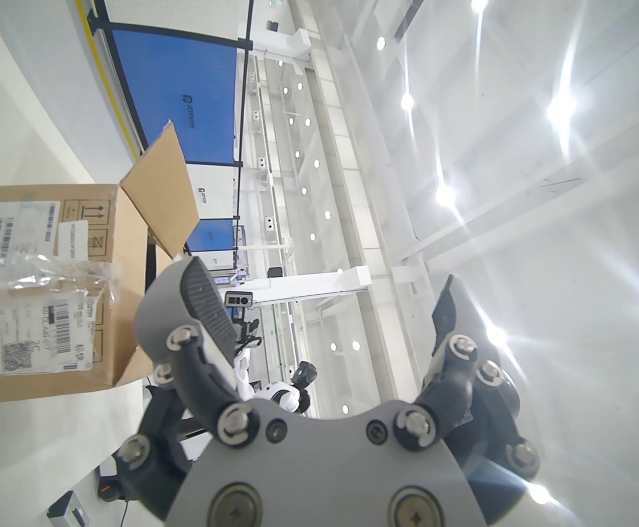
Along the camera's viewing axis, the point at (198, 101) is 218.7 centimetres out.
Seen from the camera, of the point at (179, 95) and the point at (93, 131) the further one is the point at (179, 95).
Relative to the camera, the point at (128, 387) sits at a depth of 61.6 centimetres.
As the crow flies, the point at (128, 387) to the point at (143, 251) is 52.0 centimetres.
